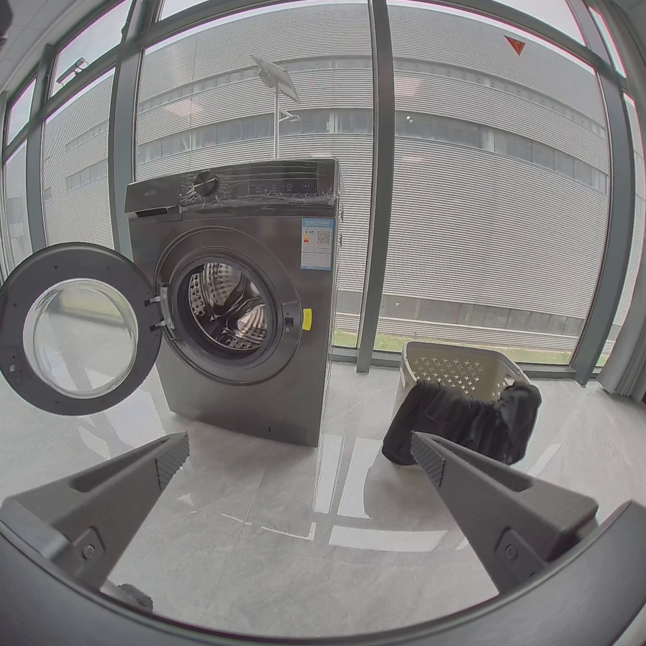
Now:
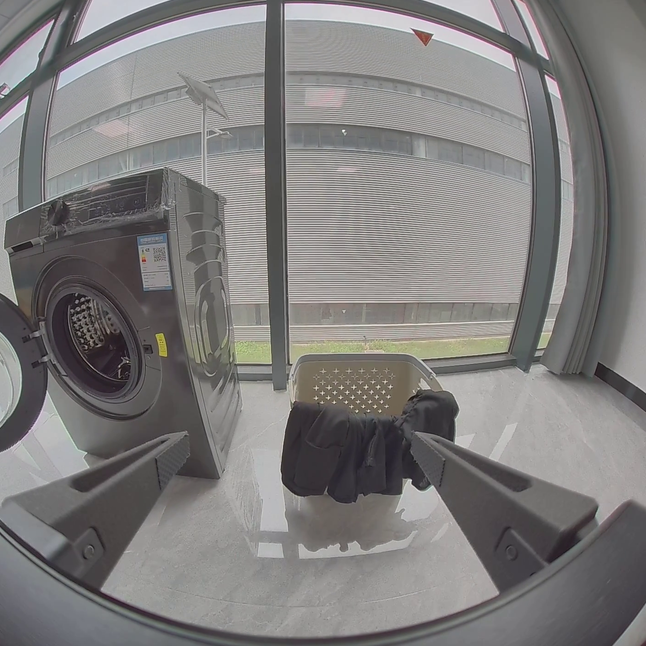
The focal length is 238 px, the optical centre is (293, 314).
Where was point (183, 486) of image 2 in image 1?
[281, 452]
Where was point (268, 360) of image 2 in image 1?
[354, 344]
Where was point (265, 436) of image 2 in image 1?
[353, 413]
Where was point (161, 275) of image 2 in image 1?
[322, 257]
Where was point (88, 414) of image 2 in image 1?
[198, 379]
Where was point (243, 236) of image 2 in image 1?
[345, 223]
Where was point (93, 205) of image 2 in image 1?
[253, 182]
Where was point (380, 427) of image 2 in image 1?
[483, 409]
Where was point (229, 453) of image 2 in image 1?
[323, 425]
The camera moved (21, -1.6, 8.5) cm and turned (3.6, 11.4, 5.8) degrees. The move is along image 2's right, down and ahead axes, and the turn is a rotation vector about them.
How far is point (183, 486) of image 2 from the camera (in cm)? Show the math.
Same point in image 1: (281, 452)
Lens distortion: too large to triangulate
Depth ~ 60.5 cm
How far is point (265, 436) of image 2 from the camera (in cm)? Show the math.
Same point in image 1: (353, 413)
Lens distortion: too large to triangulate
Depth ~ 83.5 cm
